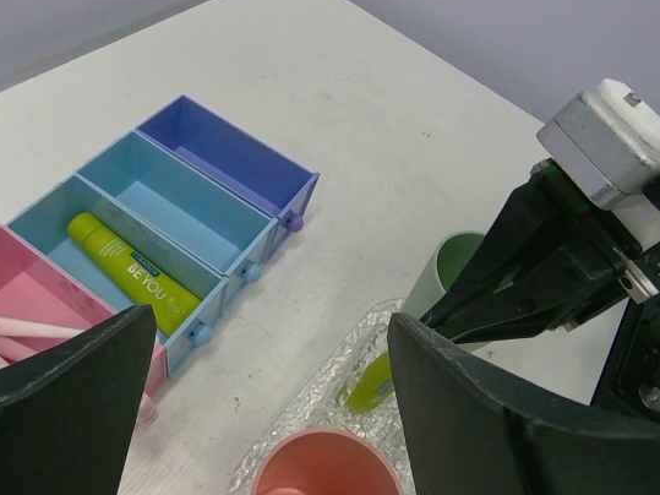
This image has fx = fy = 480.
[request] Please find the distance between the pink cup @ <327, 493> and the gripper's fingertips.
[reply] 0.240 m
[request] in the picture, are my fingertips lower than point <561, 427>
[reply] no
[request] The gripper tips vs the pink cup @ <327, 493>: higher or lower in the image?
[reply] higher
